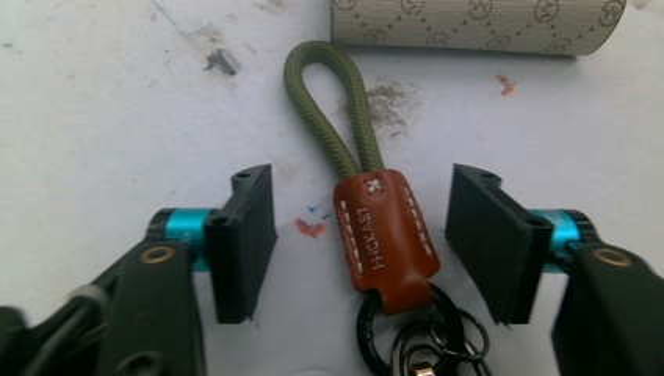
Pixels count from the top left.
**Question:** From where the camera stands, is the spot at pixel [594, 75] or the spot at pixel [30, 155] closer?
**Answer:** spot at pixel [30, 155]

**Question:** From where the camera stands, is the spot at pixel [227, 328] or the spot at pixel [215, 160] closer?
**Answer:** spot at pixel [227, 328]

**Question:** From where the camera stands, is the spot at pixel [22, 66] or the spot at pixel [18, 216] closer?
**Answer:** spot at pixel [18, 216]

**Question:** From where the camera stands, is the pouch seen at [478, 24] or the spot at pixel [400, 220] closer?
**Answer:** spot at pixel [400, 220]

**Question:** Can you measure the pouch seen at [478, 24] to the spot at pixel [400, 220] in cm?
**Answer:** 8.4

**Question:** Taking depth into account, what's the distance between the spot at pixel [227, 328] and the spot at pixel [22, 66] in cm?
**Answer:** 13.7

